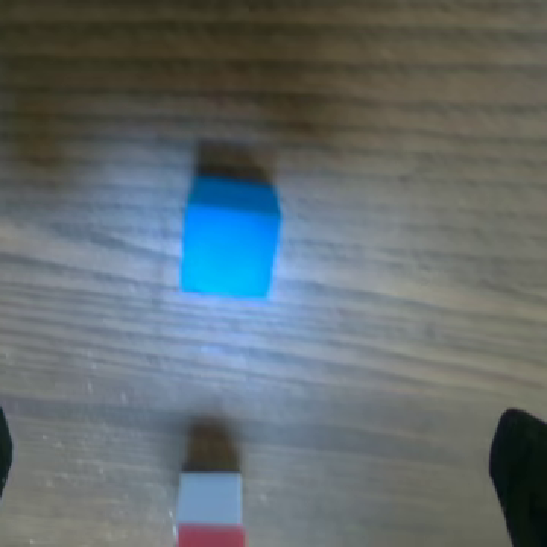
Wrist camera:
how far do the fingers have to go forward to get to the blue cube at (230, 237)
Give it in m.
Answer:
0.055 m.
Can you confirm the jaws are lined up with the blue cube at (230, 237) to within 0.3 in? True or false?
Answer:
False.
